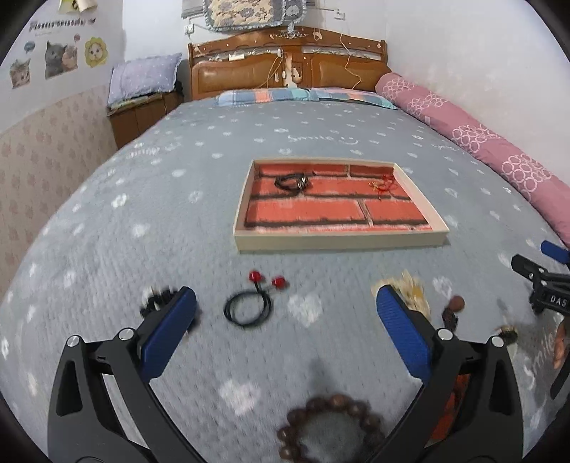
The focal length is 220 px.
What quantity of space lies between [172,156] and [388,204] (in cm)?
59.8

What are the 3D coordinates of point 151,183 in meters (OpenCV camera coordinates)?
(-0.328, -0.107, 0.462)

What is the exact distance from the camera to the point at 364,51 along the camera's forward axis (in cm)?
145.8

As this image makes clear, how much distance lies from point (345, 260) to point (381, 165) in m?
0.291

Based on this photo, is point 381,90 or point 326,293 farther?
point 381,90

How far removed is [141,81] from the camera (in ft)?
3.928

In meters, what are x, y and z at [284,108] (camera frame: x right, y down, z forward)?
(-0.003, -0.651, 1.086)

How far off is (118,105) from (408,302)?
2130 mm

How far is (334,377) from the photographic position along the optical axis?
0.175 m

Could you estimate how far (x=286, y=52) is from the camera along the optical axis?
1.437 metres

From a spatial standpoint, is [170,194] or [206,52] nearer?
[170,194]

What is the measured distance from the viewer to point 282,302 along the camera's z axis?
245mm

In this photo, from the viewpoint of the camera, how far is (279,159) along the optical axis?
0.462m

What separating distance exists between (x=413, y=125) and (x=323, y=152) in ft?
2.662

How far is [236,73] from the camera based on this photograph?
1458mm

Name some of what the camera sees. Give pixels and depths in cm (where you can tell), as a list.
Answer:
- brown bead bracelet (331,427)
- wooden headboard (288,76): 152.4 cm
- shallow tray (338,245): 29.4 cm
- nightstand (142,114): 133.5 cm
- red string bracelet (385,185)
- black bracelet (292,182)

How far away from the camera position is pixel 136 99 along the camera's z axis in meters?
1.247

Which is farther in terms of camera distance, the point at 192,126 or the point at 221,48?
the point at 221,48
